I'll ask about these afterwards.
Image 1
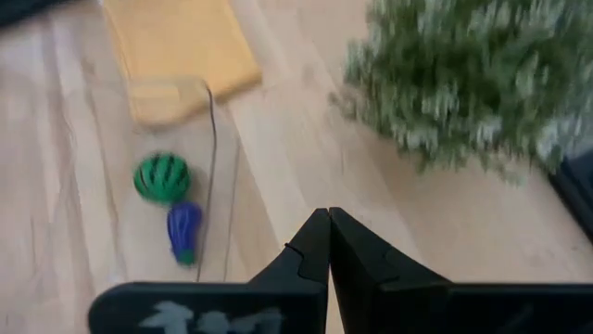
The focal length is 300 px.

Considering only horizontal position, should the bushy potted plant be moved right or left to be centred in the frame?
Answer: left
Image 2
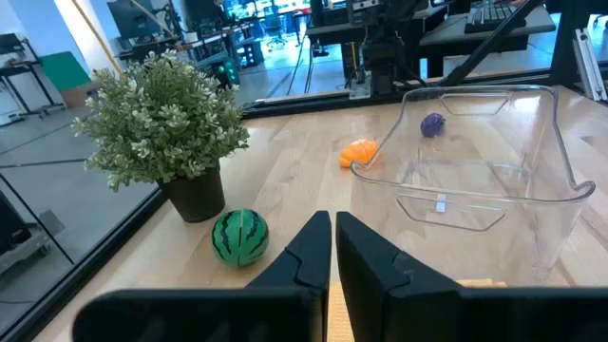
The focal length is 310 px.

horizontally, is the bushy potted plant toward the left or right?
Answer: left
